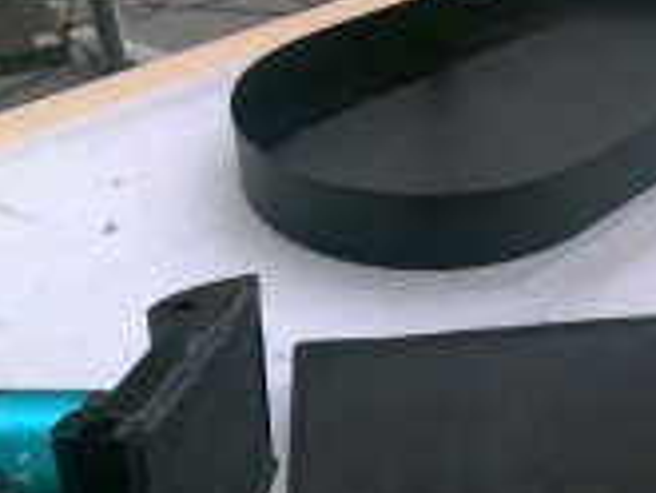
The 3D distance between the oval tray at pixel (506, 208) and the black wallet at pixel (566, 479) comes to 10.7 centimetres.
Measured from the camera, the oval tray at pixel (506, 208) sits behind the black wallet at pixel (566, 479) by 8.2 centimetres.
Judging by eye, pixel (296, 280) is 29.5 centimetres from the camera.
Between pixel (467, 220) and pixel (49, 29), the one lying at greater depth is pixel (49, 29).
The distance from the camera to pixel (491, 288) is 28.1 centimetres.
The depth of pixel (618, 204) is 31.0 centimetres.
